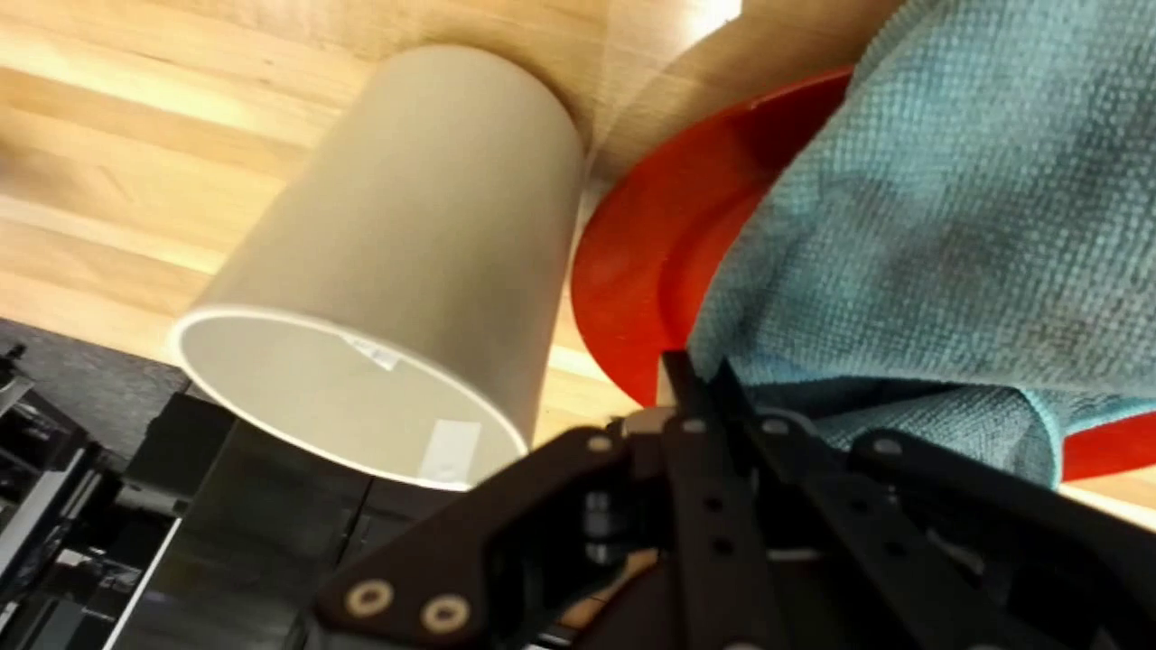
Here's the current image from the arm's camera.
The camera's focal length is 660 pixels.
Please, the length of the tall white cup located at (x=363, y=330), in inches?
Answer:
I'd put the tall white cup located at (x=363, y=330) at 6 in.
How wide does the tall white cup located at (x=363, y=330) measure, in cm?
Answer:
Probably around 9 cm.
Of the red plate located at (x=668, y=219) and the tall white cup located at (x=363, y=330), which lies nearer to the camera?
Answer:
Closer: the tall white cup
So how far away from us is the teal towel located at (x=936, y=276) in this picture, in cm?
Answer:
It's about 15 cm away.
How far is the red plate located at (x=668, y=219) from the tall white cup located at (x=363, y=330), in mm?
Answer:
Close to 125 mm.
